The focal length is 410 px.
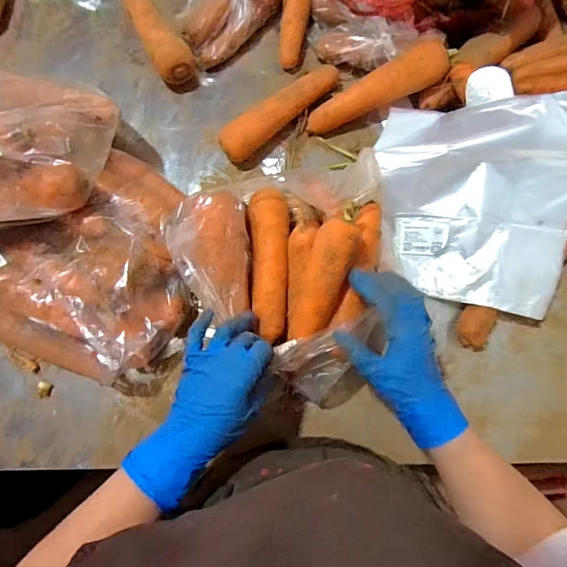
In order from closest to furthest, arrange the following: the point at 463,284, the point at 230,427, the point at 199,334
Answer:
the point at 230,427 → the point at 199,334 → the point at 463,284

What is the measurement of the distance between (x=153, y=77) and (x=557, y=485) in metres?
0.922

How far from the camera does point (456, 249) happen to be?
0.516 m

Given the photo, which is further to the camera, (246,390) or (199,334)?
(199,334)

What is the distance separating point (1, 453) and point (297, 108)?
0.568 metres

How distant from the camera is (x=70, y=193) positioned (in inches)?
16.97

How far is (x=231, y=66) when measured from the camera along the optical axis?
1.995 feet

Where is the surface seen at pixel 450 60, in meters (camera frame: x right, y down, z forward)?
(0.218, -0.292, 0.525)

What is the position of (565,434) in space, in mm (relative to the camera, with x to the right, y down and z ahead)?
(340, 181, 507)

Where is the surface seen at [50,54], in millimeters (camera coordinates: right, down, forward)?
(-346, -340, 590)

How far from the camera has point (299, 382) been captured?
458 mm

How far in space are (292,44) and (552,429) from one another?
60.7cm

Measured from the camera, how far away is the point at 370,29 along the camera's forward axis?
54.6 cm

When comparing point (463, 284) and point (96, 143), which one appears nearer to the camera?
point (96, 143)

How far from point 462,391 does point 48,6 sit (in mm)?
807

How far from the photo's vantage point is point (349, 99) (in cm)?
53.7

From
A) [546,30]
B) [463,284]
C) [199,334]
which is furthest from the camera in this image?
[546,30]

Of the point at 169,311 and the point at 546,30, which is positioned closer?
the point at 169,311

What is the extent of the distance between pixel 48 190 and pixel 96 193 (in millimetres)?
62

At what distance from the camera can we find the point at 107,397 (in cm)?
50.5

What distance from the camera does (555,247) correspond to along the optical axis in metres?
0.507

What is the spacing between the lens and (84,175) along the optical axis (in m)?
0.453

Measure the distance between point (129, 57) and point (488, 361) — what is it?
65.7 cm
